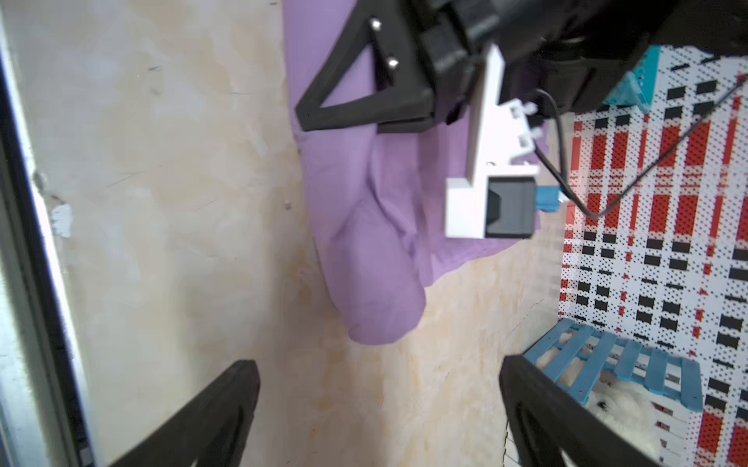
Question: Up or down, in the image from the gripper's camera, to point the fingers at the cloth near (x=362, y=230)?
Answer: up

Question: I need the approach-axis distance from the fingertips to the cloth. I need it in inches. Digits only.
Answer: 3

